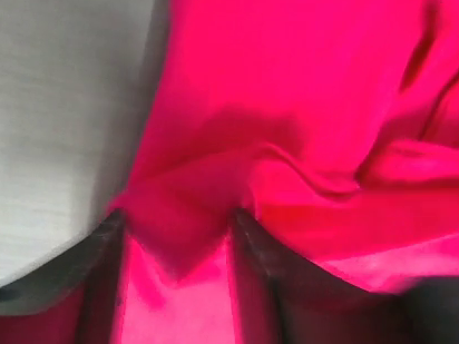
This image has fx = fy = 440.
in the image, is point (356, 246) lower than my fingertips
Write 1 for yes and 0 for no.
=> 1.
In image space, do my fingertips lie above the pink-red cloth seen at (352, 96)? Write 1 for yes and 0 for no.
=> 0.
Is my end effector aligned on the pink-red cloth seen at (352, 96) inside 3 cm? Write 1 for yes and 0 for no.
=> 0
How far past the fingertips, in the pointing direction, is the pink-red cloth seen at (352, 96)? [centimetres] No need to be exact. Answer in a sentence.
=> The forward distance from the fingertips along the gripper's pointing direction to the pink-red cloth seen at (352, 96) is 4 cm.
